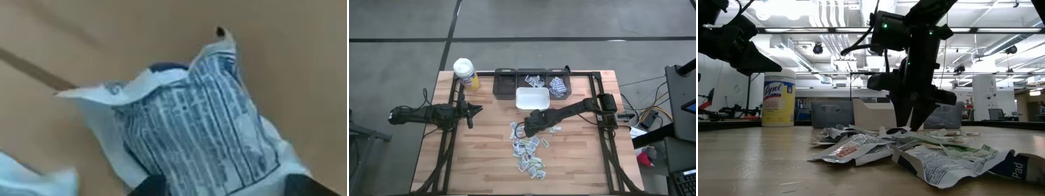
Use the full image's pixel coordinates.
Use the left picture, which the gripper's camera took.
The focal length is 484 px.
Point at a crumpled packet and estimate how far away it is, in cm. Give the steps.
Location: (195, 144)
Edge pixels: (116, 175), (251, 99)
Span in the image = √((251 - 116)² + (175 - 99)²) = 155 px
Physical span ≈ 3.6 cm
Depth = focal length × physical span / span in the image = 484 × 3.6 / 155 = 11.2 cm
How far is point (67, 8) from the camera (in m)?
0.113
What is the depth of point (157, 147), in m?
0.108
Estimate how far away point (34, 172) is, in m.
0.118
